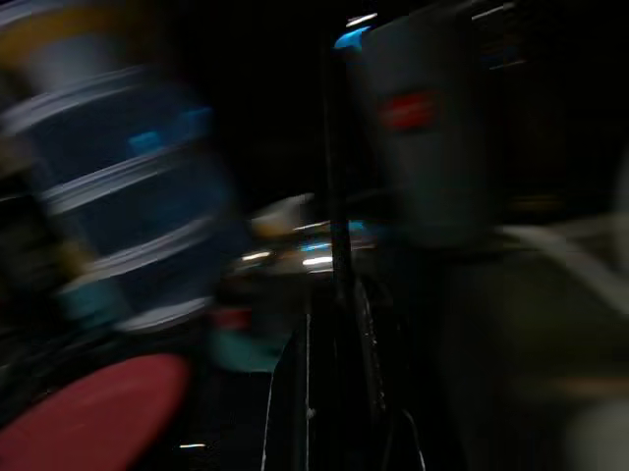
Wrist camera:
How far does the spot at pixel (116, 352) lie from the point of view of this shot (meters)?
0.48 m.
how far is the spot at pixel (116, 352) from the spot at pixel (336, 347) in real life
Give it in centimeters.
49 cm.
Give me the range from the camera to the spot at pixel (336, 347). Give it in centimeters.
8 cm.
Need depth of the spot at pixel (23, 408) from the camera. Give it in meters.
0.42 m.
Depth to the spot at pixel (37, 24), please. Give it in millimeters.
457 mm.
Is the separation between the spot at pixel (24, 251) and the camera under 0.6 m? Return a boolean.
False
